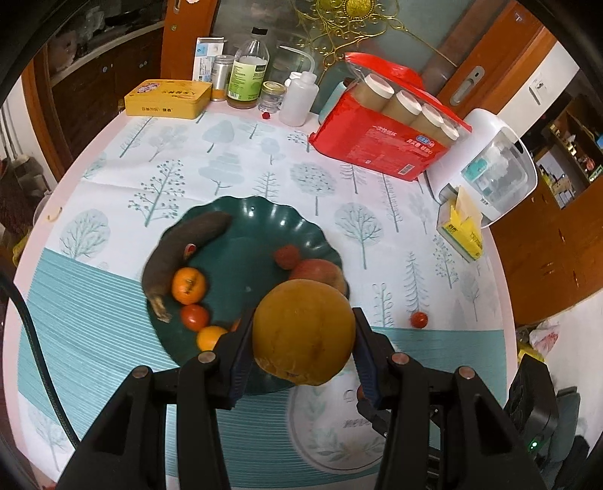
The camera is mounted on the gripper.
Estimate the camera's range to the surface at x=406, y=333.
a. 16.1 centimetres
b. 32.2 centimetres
b
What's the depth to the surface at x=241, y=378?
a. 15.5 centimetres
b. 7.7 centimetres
b
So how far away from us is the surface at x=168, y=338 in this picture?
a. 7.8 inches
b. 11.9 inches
a
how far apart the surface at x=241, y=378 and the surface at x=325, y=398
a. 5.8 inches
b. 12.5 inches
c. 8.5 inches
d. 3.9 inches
c
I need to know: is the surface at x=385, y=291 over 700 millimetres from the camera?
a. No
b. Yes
a
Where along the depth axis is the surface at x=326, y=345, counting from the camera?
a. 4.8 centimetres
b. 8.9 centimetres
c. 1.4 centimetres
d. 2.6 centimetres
b
